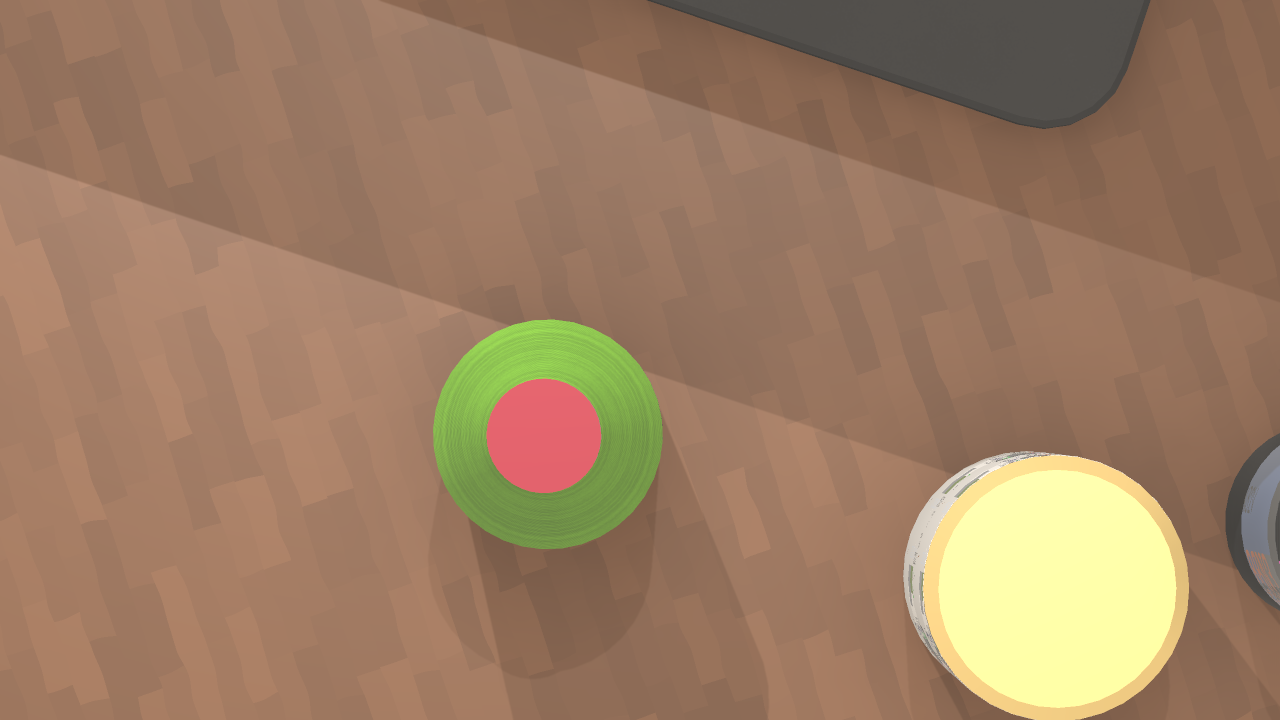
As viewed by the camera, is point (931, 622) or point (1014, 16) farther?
point (1014, 16)

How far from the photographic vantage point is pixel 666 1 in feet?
4.750

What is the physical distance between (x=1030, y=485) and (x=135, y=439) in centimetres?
28.2

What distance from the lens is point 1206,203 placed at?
4.778 ft

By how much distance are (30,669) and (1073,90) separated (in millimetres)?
357

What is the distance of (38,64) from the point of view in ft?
4.780

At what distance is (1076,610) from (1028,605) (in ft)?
0.044

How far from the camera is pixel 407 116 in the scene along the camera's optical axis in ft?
4.779

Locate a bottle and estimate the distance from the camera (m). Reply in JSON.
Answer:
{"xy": [547, 434], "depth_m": 1.270}

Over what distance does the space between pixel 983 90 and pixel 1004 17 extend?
0.023 metres

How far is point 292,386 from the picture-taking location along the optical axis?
145.6 centimetres

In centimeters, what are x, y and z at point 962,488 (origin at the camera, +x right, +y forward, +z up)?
(9.1, 136.7, -3.6)

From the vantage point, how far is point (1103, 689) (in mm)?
1345

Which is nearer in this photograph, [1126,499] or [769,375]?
[1126,499]

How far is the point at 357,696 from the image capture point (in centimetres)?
145.5

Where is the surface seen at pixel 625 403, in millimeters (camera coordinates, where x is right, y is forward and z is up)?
(-4, 1310, -12)

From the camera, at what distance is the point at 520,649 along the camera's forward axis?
145.5 cm

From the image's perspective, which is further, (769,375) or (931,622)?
(769,375)
